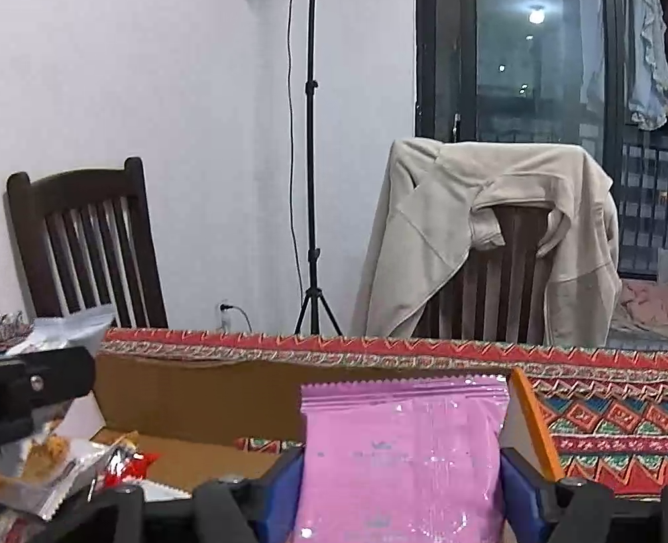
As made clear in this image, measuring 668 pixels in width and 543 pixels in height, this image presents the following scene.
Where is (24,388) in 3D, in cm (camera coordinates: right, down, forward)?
(-8.5, 2.8, 11.2)

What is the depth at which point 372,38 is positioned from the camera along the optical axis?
5.407 feet

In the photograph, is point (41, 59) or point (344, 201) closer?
point (41, 59)

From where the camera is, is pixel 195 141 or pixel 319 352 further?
pixel 195 141

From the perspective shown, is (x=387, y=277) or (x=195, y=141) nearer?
(x=387, y=277)

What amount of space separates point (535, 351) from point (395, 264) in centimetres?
58.2

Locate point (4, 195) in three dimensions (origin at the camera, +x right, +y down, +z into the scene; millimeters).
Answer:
(-590, -156, 729)

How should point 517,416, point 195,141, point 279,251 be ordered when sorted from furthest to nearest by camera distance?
1. point 279,251
2. point 195,141
3. point 517,416

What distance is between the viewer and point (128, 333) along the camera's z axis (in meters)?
0.588

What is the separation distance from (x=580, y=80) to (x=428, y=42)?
0.610 meters

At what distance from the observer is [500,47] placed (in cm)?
169.4

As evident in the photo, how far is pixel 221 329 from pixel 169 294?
325 mm

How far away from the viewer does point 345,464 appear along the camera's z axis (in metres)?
0.126

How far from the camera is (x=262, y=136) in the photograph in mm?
1785

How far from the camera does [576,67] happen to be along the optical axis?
5.438 feet

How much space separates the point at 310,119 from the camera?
1.583 meters

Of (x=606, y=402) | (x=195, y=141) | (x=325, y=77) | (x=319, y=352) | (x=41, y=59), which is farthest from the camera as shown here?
(x=325, y=77)

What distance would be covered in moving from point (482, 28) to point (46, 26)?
1514 mm

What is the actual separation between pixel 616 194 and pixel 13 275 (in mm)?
2025

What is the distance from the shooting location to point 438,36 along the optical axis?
5.686 ft

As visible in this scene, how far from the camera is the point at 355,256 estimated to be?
69.55 inches

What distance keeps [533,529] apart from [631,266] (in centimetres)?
380.6

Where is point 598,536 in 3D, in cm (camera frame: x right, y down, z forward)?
(4.2, 4.2, 6.2)
